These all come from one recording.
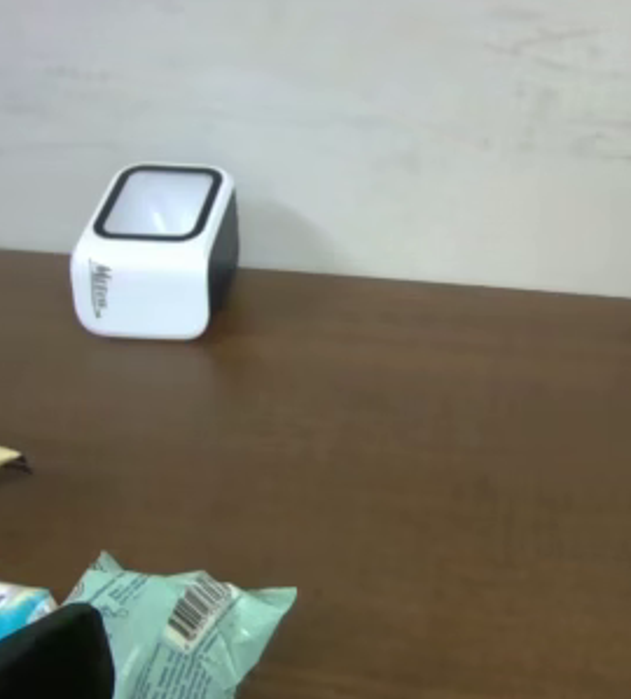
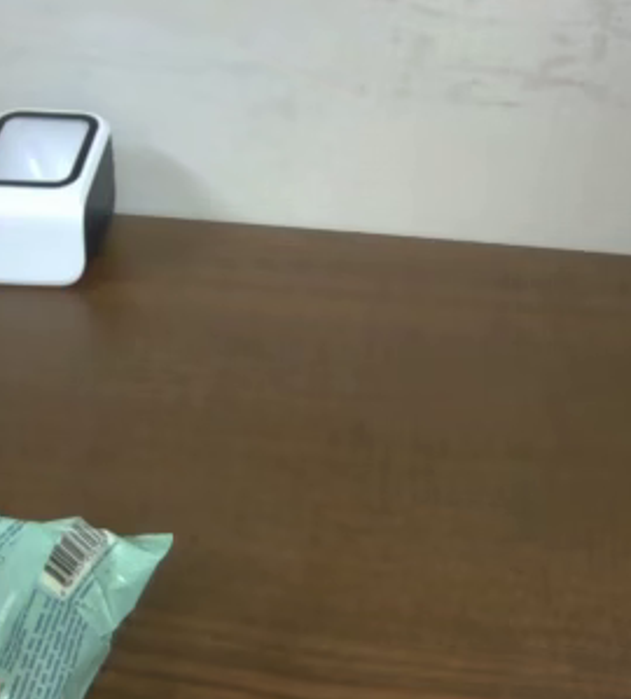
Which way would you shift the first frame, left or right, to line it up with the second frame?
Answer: left
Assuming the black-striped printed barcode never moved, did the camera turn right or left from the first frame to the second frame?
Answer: right
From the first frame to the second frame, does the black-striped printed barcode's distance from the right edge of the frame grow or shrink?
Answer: grow
